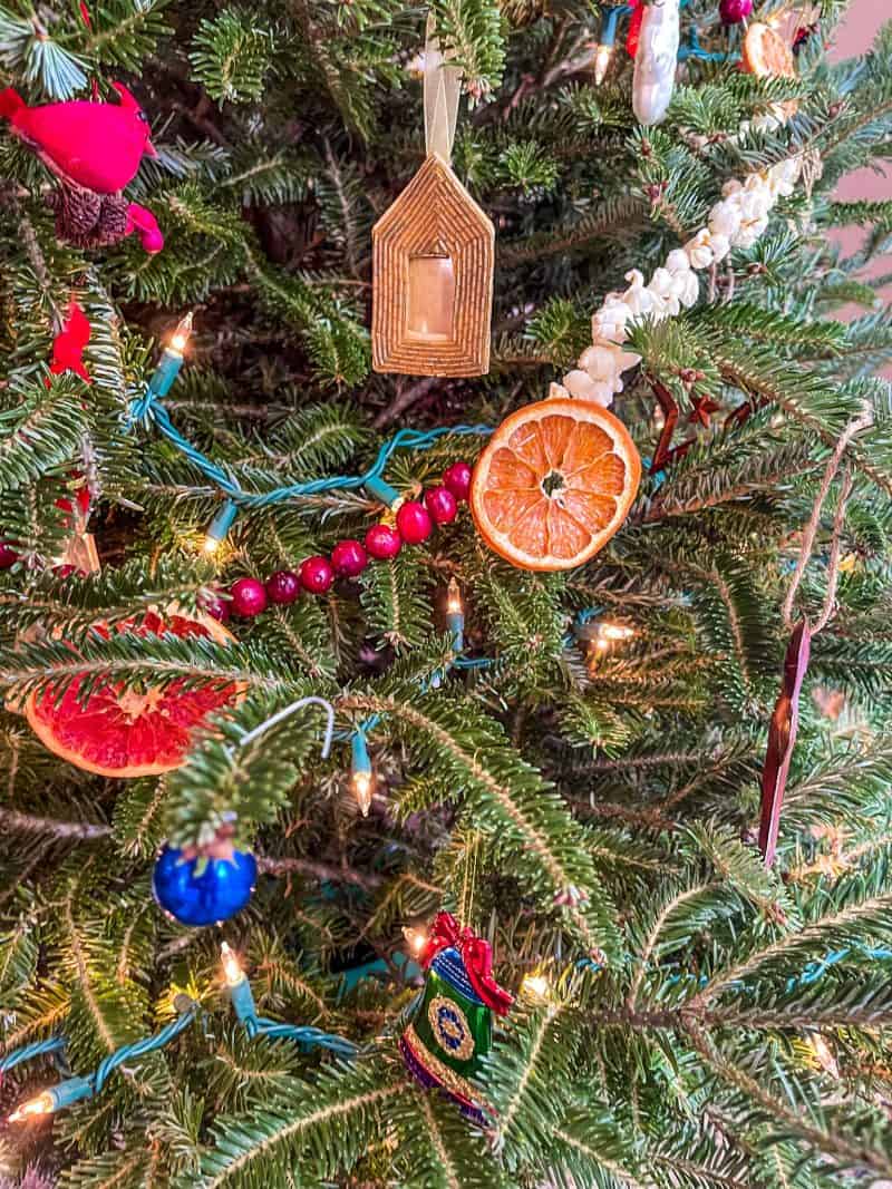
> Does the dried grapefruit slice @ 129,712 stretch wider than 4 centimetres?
yes
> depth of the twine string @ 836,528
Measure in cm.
Roughly 41.7 centimetres.
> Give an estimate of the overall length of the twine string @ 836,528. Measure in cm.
Maybe 9.0 centimetres.
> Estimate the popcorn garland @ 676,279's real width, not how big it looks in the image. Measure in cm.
Approximately 2.0 centimetres.
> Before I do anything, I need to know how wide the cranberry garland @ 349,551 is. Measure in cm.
It measures about 1.5 centimetres.
